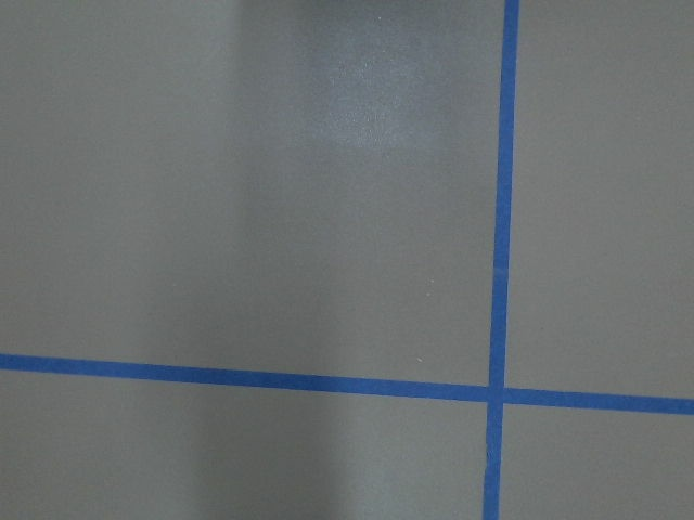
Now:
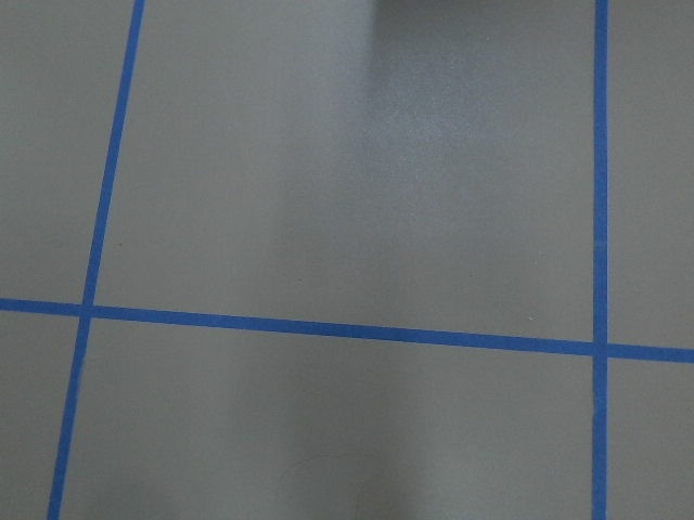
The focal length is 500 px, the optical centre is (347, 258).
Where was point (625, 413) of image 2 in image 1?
[520, 466]
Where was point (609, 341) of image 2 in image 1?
[506, 385]
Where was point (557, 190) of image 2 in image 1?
[455, 207]
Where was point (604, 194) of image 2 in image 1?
[508, 213]
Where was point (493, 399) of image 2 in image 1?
[375, 453]
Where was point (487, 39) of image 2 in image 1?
[379, 19]
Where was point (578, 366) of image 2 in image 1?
[473, 414]
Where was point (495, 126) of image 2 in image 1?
[385, 128]
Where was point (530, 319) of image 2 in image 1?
[419, 359]
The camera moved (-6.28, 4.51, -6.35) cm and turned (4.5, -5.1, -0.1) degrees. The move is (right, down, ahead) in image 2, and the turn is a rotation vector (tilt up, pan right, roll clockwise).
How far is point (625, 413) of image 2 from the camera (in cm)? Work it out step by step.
Match in image 1: (520, 466)
Lens distortion: small
Corrected for the turn = (520, 466) rotated by (-4.5, 5.1, 0.1) degrees = (579, 523)
Disparity in y = 523 - 413 = 110 px
Pixels from centre = 523 - 258 = 265 px
Depth = (focal length * move down - pixels from centre * move ahead) / disparity = (500 * 4.51 - 265 * (-6.35)) / 110 = (2255 - (-1682.75)) / 110 = 3937.75 / 110 = 35.8 cm
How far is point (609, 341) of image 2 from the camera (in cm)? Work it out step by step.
Match in image 1: (506, 385)
Lens distortion: small
Corrected for the turn = (506, 385) rotated by (-4.5, 5.1, 0.1) degrees = (561, 433)
Disparity in y = 433 - 341 = 92 px
Pixels from centre = 433 - 258 = 175 px
Depth = (focal length * move down - pixels from centre * move ahead) / disparity = (500 * 4.51 - 175 * (-6.35)) / 92 = (2255 - (-1111.25)) / 92 = 3366.25 / 92 = 36.6 cm
